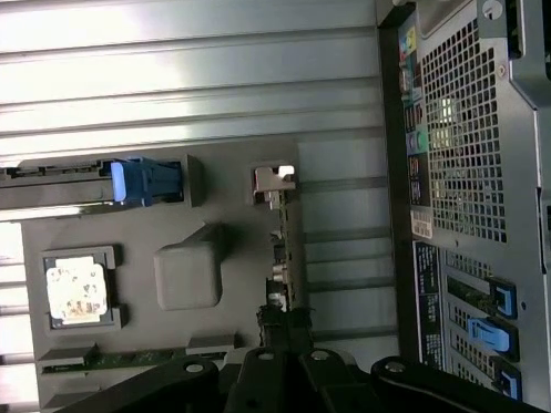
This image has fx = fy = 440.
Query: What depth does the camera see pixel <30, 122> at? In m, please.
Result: Looks like 0.337 metres.
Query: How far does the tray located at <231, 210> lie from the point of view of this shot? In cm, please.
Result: The depth is 34.1 centimetres.
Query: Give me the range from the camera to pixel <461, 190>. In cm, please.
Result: 24.8 centimetres.
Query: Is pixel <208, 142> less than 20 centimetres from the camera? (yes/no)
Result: No
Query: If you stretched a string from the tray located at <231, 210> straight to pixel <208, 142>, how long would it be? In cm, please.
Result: About 5.7 centimetres, straight-line.
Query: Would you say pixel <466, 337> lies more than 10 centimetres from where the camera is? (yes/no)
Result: Yes
